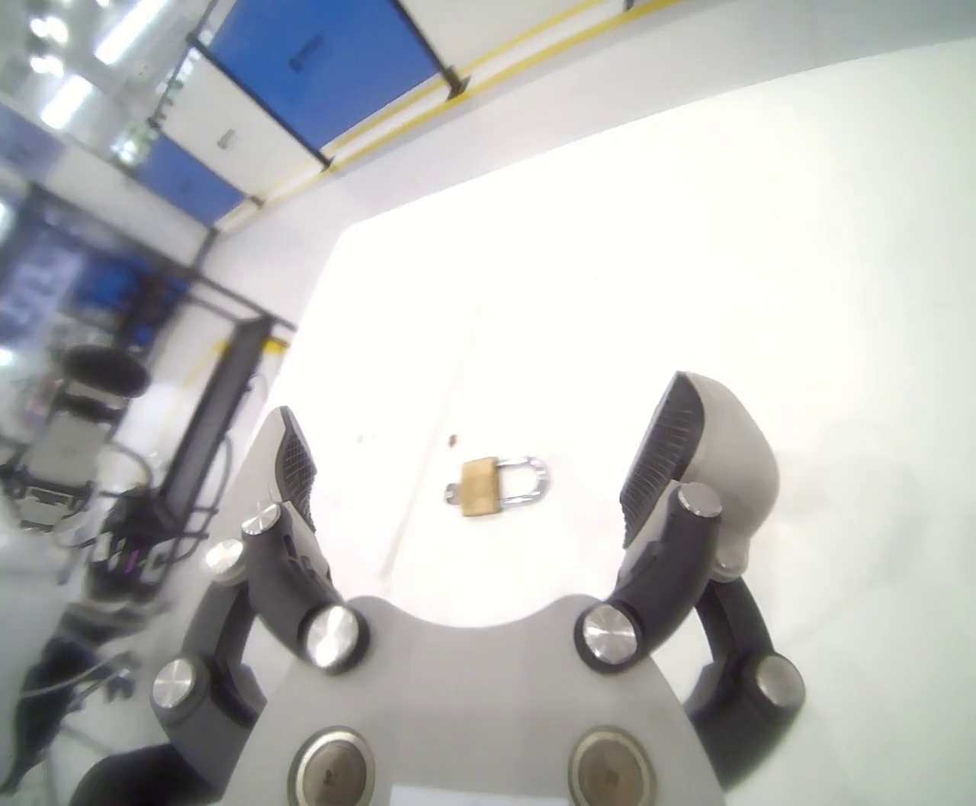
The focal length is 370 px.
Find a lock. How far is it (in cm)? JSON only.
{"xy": [479, 491], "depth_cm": 29.9}
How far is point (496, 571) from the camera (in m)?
0.273
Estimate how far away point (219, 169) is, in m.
3.288
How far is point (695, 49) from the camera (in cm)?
119.2
